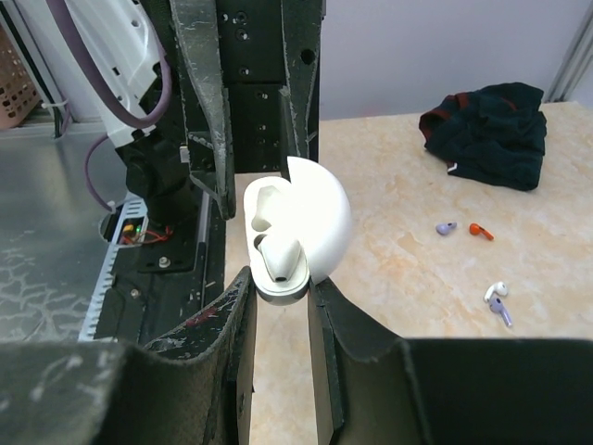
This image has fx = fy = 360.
Query: How much do the fingers need to go left or right to get in line with the white charging case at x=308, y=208?
Result: Right: 0.8cm.
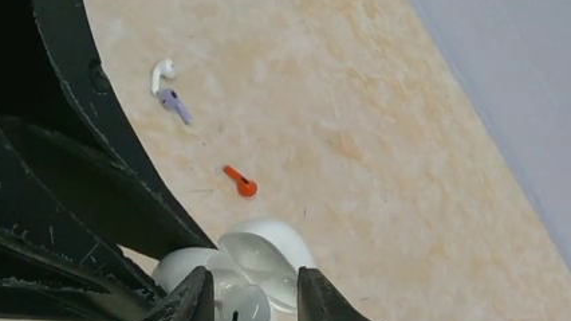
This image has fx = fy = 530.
Query: How much do the fingers need to go left or right to get in line with the white earbud at x=165, y=69?
Result: Left: 7.8cm.
